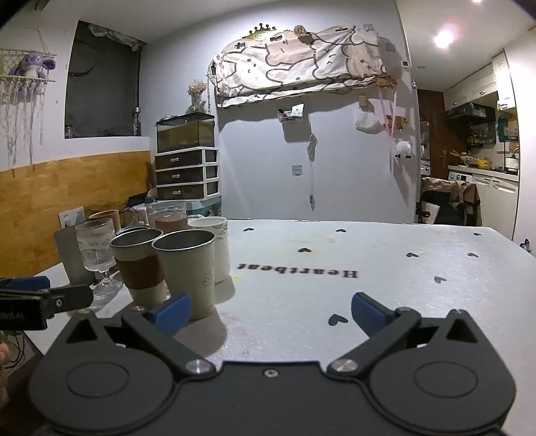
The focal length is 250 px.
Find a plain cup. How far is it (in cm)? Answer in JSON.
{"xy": [188, 272], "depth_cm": 28.3}
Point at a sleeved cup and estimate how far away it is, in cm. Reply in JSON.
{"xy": [139, 272], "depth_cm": 30.3}
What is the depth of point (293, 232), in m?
0.67
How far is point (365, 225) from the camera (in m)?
0.69
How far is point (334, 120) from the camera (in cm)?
121.0
